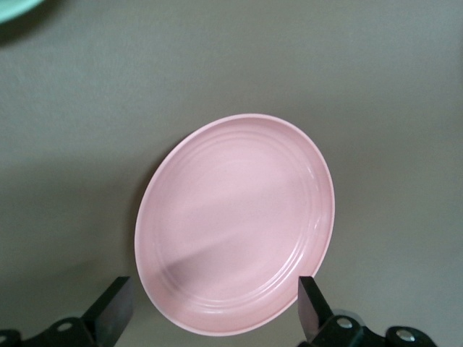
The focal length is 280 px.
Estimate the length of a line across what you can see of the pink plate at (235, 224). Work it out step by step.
Physical span ~ 19.2 cm
Edges: (164, 315), (303, 132)
Apparent span = sqrt((303 - 164)**2 + (315 - 132)**2) = 230 px
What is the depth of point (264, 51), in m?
0.255
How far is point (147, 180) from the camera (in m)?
0.222
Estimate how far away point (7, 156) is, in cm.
17.7
